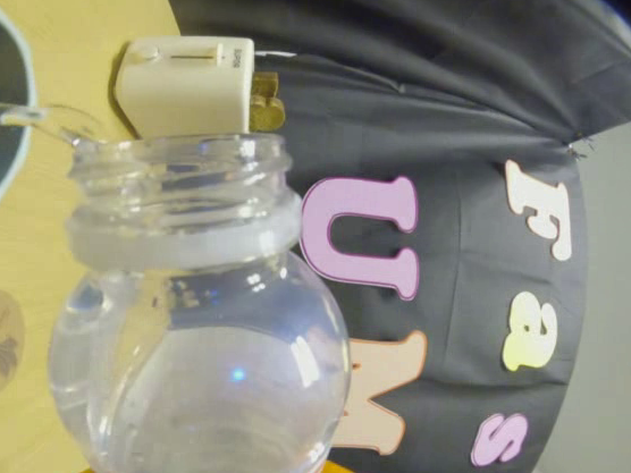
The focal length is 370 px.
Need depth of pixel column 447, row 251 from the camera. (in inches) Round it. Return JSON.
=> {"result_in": 37}
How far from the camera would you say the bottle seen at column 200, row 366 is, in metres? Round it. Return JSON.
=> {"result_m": 0.06}
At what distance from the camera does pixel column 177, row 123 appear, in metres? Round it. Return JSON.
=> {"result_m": 0.43}
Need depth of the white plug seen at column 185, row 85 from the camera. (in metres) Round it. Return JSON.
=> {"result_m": 0.36}
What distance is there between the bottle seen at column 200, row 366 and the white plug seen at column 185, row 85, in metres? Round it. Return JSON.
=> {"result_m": 0.39}
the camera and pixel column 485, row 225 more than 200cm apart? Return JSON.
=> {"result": false}
